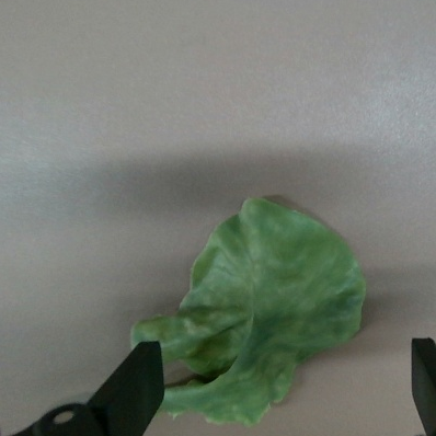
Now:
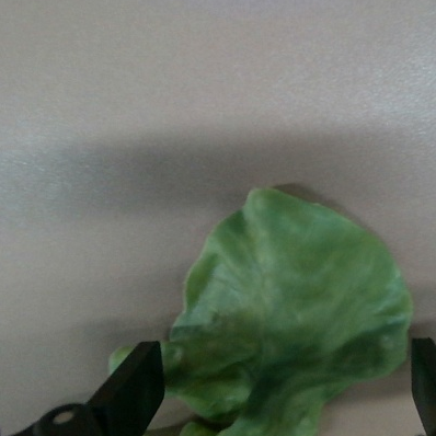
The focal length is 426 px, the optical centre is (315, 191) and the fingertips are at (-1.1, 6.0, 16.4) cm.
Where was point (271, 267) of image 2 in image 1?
[259, 256]
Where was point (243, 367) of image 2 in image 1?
[235, 330]
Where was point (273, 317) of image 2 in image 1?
[260, 291]
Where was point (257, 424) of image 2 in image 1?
[246, 370]
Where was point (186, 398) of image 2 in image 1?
[188, 361]
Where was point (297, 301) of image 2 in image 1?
[278, 281]
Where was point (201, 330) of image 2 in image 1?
[202, 305]
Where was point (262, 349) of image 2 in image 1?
[251, 318]
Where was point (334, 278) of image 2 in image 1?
[306, 265]
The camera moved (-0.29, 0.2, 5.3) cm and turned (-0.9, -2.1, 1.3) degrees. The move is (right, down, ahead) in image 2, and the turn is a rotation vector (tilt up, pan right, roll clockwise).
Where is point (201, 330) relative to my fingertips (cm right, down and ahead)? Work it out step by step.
Match in image 1: (202, 305)
Lens distortion: small
Corrected for the turn = (202, 305) rotated by (0.9, 2.1, -1.3) degrees = (221, 299)
Shift in y = 299 − 330 = -31 px
Pixels from centre = 299 − 191 = 108 px
Depth = (focal length × move down − pixels from centre × move ahead) / shift = (426 × 0.2 − 108 × 5.3) / (-31) = (85.2 − 572.4) / (-31) = -487.2 / (-31) = 15.7 cm
Right of the camera = (x − centre x) × depth / focal length = (201 − 315) × 15.7 / 426 = -4.2 cm
Down from the camera = (y − centre y) × depth / focal length = (330 − 191) × 15.7 / 426 = 5.1 cm
From the fingertips = (right, down, depth) − fingertips = (-4.2, 5.1, 15.7) − (-1.1, 6.0, 16.4) = (-3.1, -0.9, -0.7) cm
If I closed now, would that point be between the fingertips? maybe
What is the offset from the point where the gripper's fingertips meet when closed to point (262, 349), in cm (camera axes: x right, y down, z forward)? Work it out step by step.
Match in image 1: (251, 318)
Lens distortion: small
Corrected for the turn = (251, 318) rotated by (0.9, 2.1, -1.3) degrees = (270, 311)
Shift in y = 311 − 349 = -38 px
Pixels from centre = 311 − 191 = 120 px
Depth = (focal length × move down − pixels from centre × move ahead) / shift = (426 × 0.2 − 120 × 5.3) / (-38) = (85.2 − 636) / (-38) = -550.8 / (-38) = 14.5 cm
Right of the camera = (x − centre x) × depth / focal length = (262 − 315) × 14.5 / 426 = -1.8 cm
Down from the camera = (y − centre y) × depth / focal length = (349 − 191) × 14.5 / 426 = 5.4 cm
From the fingertips = (right, down, depth) − fingertips = (-1.8, 5.4, 14.5) − (-1.1, 6.0, 16.4) = (-0.7, -0.6, -1.9) cm
If I closed now, would that point be between the fingertips? yes
